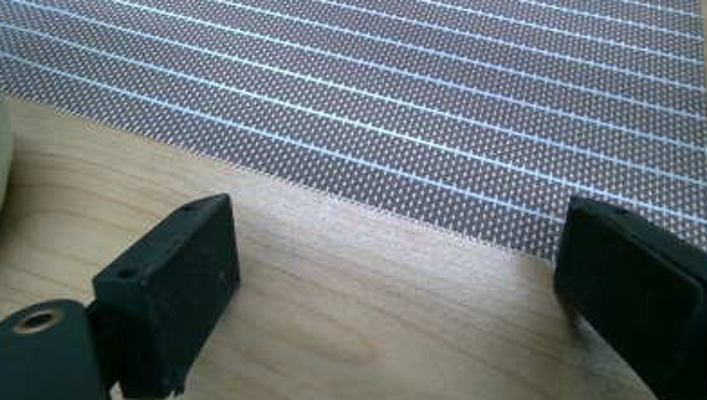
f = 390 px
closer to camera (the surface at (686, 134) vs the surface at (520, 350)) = the surface at (520, 350)
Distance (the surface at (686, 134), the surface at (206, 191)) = 147mm
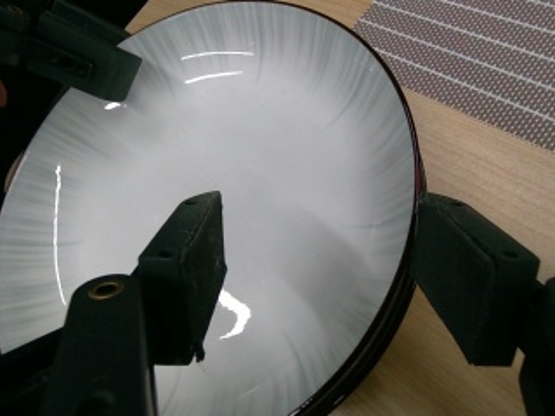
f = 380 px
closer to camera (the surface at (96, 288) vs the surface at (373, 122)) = the surface at (96, 288)
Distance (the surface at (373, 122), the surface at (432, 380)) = 96mm
